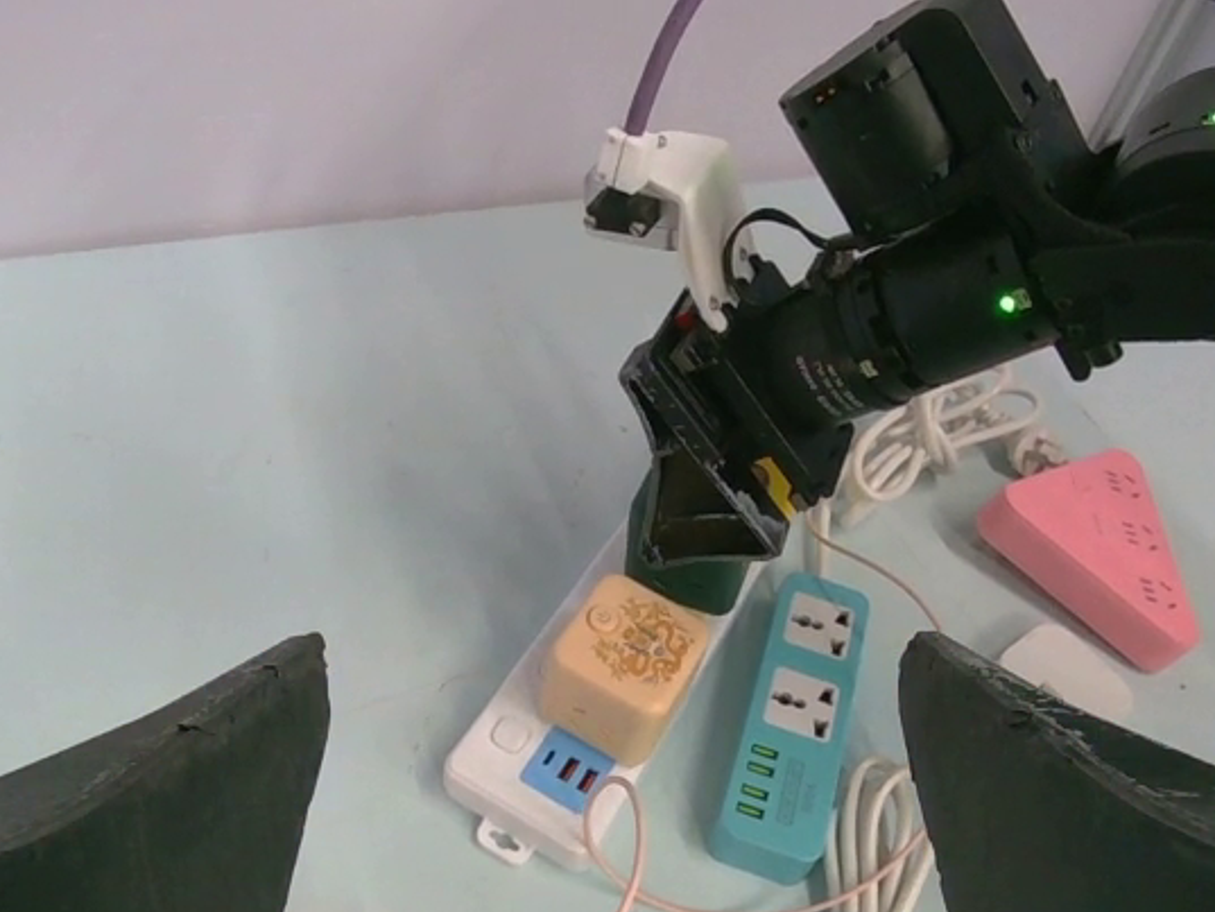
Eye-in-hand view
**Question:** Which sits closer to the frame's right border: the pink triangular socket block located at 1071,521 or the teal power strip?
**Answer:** the pink triangular socket block

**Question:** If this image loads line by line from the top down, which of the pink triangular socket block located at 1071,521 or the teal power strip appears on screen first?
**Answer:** the pink triangular socket block

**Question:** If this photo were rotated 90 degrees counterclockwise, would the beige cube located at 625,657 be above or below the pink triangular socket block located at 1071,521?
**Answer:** below

